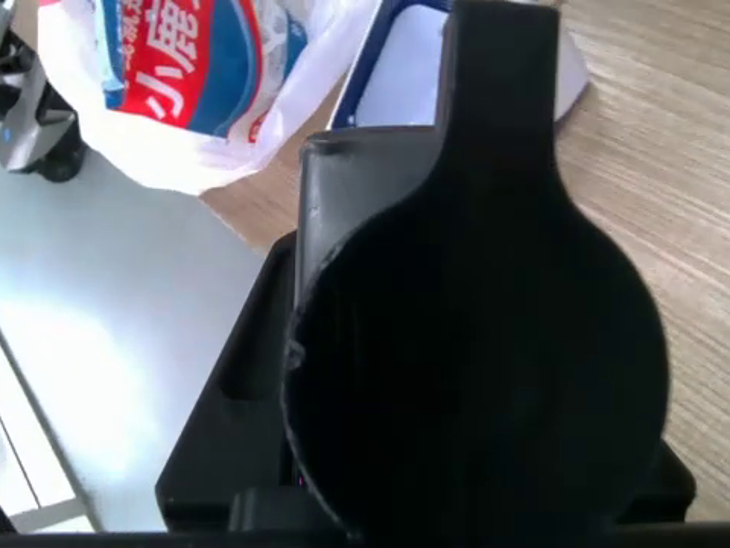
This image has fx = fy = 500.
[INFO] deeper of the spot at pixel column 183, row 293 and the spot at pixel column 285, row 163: The spot at pixel column 183, row 293
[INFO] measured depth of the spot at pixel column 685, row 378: 216 millimeters
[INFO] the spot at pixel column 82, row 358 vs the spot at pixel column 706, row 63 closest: The spot at pixel column 706, row 63
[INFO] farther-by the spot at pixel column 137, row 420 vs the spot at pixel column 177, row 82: 1251 millimeters
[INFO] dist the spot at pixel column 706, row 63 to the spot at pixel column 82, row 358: 1925 millimeters
